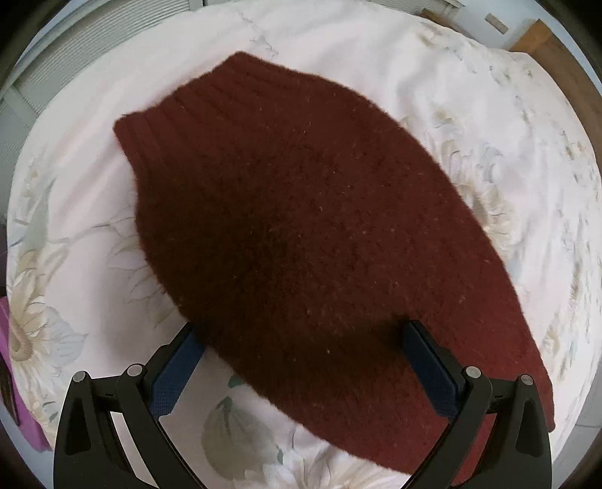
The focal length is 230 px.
Q1. what is distance of point <178, 427> to the camera
A1. 0.095 m

Q2. what is distance of point <436, 155> to the camera
A2. 0.142 m

Q3. what is distance of point <367, 119> to the camera
A3. 0.133 m

